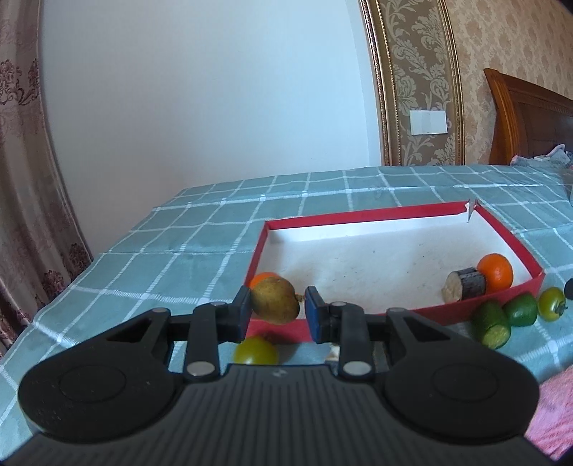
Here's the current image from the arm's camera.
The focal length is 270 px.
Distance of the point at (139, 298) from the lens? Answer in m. approx. 0.303 meters
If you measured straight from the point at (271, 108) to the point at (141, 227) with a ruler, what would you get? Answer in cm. approx. 55.9 centimeters
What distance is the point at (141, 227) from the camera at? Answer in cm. approx. 53.1 centimeters
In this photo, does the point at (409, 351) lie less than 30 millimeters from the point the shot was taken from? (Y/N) N
